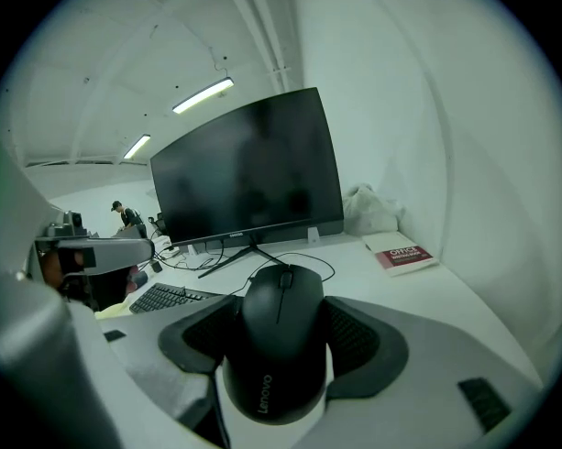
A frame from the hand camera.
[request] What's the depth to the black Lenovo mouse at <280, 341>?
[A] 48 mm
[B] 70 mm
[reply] B
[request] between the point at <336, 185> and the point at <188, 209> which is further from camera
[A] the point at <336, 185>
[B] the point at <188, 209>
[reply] B
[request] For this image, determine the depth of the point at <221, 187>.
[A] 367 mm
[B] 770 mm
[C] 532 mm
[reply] A
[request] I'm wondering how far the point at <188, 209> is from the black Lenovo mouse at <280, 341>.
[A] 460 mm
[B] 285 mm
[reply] A
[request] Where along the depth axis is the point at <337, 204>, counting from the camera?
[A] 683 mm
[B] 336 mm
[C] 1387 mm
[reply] B
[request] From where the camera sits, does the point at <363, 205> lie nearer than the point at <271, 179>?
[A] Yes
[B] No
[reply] B
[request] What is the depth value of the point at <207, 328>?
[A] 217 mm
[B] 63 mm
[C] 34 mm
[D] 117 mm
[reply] B
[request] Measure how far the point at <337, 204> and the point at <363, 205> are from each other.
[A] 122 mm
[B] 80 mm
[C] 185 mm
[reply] C
